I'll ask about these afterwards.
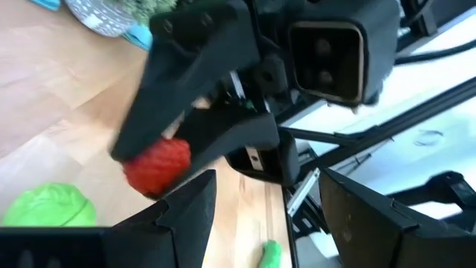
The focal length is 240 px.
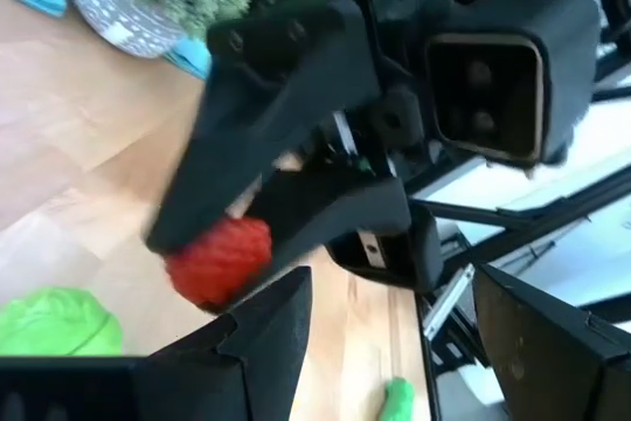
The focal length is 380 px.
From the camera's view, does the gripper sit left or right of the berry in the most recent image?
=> right
